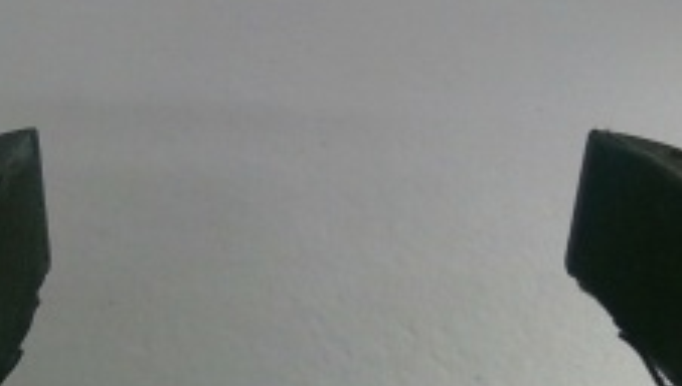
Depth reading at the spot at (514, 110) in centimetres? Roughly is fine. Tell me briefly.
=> 21cm.
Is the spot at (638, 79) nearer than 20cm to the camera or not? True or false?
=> false
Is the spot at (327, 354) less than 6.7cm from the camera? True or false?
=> false
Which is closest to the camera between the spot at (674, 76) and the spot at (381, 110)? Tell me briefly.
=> The spot at (381, 110) is closer.
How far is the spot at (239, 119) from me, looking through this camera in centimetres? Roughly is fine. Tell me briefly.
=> I'd say 18cm.
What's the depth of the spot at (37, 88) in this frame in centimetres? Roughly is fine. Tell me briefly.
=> That's 17cm.
